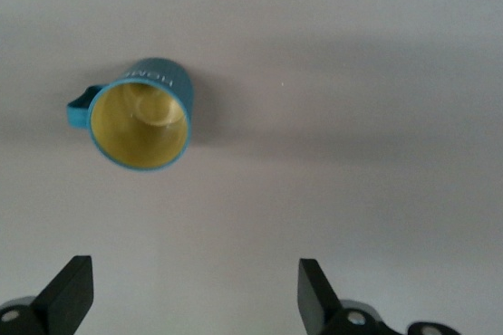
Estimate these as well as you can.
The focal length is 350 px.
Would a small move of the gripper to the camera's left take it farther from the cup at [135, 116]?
no
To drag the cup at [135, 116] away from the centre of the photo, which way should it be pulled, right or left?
left
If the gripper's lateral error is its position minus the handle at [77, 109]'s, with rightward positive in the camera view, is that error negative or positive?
positive
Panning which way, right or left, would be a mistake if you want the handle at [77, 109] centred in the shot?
right
